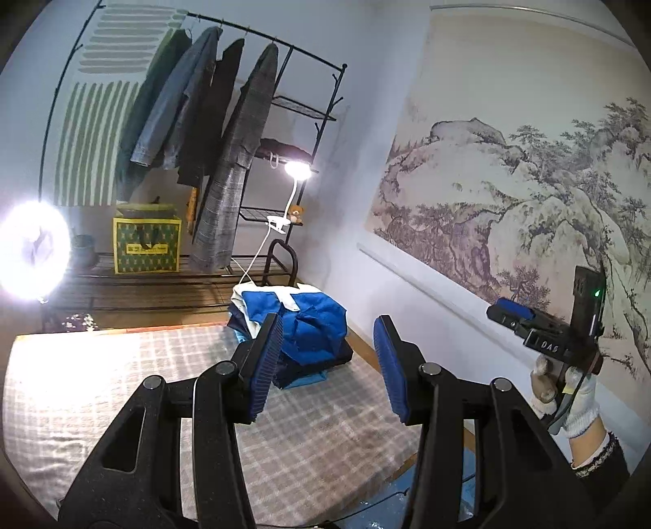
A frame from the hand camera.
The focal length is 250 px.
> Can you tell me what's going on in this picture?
Black grippers reach toward a pile of folded clothes on a checked cloth, with a clothes rack behind and a gloved hand holding a device on the right.
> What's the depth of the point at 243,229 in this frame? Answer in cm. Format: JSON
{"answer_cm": 165.3}
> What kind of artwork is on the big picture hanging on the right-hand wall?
It shows an ink-style landscape of rocky mountains and trees on a pale background.
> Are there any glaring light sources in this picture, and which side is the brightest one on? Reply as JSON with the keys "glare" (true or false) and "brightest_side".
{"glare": true, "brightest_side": "left"}
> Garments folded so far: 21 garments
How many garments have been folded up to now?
21 garments
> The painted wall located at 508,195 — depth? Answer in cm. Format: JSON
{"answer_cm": 88.2}
